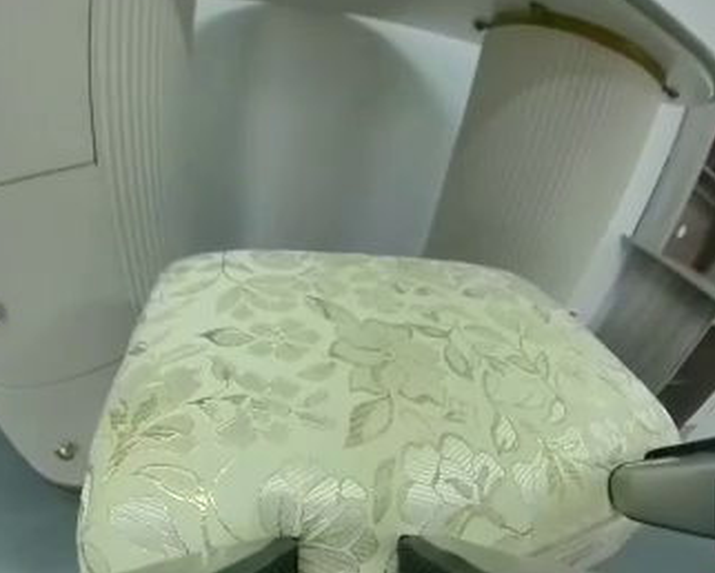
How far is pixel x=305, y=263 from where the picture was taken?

0.211 m.

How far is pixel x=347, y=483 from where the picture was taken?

0.106 m.

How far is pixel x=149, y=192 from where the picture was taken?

0.392 m.

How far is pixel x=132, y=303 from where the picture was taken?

0.423 m.

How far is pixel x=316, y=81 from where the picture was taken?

0.574 m.

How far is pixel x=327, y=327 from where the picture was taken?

0.162 m.

